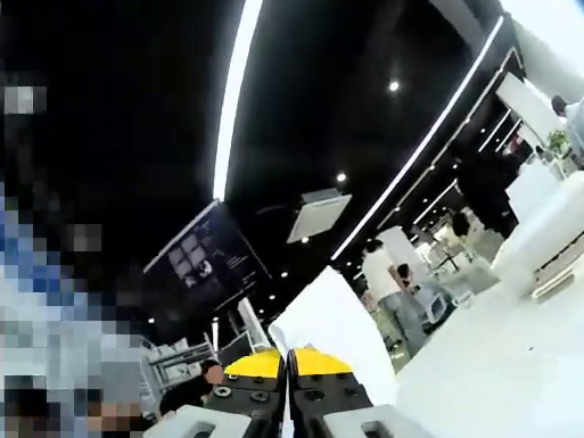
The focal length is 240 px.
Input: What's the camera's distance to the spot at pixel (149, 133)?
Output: Estimated at 1752mm.
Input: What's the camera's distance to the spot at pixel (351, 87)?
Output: Estimated at 2340mm.
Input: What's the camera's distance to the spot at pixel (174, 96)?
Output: Estimated at 1624mm.
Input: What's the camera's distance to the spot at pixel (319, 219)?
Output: Estimated at 3662mm.
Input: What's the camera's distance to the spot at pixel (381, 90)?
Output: Estimated at 2533mm.
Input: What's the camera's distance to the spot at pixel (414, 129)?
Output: Estimated at 3391mm.
